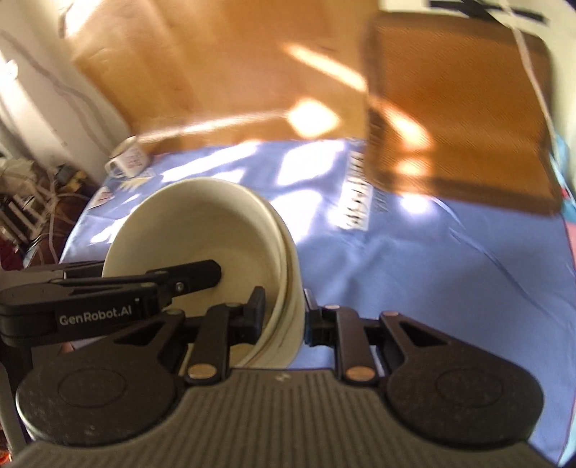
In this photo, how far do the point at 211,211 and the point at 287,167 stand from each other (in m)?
0.313

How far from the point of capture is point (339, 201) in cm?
37.8

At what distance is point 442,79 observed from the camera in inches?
12.84

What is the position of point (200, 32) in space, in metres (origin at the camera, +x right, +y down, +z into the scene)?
(-0.162, -0.401, 0.417)

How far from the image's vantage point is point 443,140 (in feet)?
1.269

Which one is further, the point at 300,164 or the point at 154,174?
the point at 154,174

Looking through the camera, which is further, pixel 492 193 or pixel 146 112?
pixel 146 112

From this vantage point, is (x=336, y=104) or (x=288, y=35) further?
(x=336, y=104)

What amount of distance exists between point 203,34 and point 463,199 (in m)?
0.553

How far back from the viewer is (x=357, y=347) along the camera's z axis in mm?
68

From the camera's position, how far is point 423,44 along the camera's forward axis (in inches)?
11.75

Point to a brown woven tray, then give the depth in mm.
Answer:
(457, 108), 349 mm

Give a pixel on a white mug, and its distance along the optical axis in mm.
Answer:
[128, 158], 621 mm

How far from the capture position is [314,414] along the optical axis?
4.4 cm

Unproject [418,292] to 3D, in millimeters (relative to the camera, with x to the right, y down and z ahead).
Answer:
(153, 68, 265)

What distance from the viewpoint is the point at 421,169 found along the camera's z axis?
1.177ft

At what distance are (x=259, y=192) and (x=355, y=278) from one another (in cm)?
22.5

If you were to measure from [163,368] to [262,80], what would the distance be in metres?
0.557

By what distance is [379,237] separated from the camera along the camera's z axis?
0.319 m
